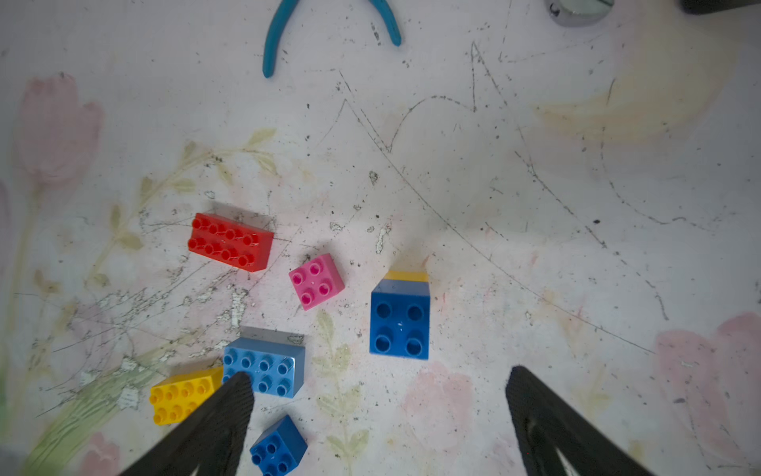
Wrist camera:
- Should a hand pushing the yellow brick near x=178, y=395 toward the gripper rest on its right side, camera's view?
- No
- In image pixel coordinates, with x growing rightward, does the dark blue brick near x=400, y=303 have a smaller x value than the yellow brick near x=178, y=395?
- No
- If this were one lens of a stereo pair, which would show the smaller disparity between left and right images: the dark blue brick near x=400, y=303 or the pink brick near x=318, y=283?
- The pink brick
